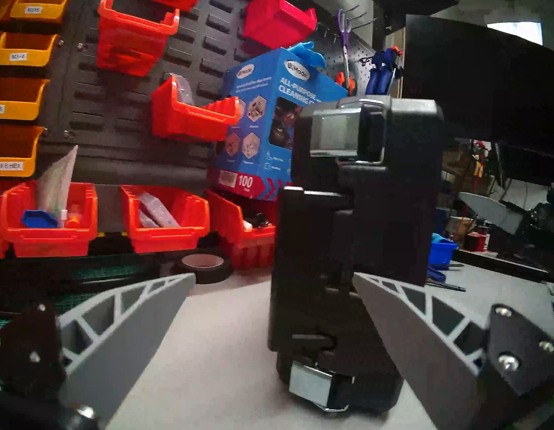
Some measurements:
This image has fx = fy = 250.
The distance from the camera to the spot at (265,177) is 38.2cm.
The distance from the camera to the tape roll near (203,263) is 46.8cm.
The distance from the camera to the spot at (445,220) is 94.6cm.
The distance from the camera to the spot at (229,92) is 44.7cm.
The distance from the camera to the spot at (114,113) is 38.3cm.
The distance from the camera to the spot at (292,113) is 38.4cm.
